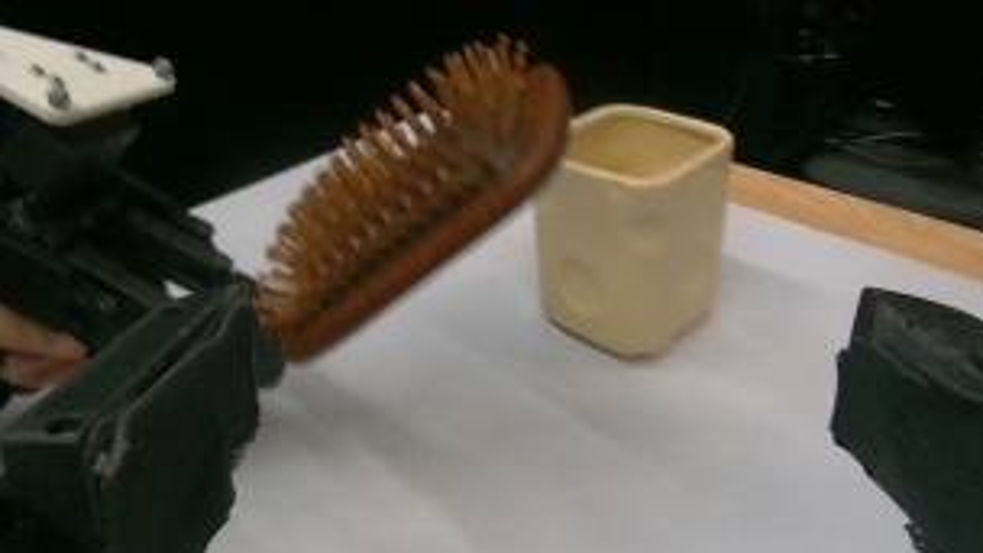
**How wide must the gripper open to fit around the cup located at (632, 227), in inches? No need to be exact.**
4 inches.

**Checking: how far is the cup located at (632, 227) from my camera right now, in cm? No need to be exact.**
33 centimeters.

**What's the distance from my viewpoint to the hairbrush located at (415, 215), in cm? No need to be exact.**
20 centimeters.

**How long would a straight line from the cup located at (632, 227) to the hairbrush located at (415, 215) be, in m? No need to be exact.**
0.15 meters.

